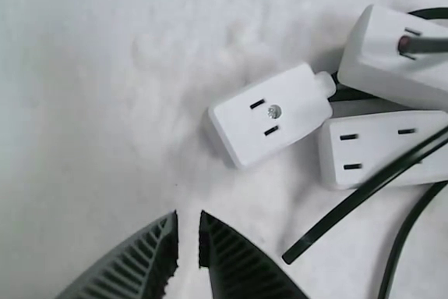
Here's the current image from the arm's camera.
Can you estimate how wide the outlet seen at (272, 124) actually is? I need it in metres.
About 0.024 m
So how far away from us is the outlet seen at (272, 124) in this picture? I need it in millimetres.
About 124 mm
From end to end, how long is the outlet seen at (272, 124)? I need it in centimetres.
About 4.4 cm
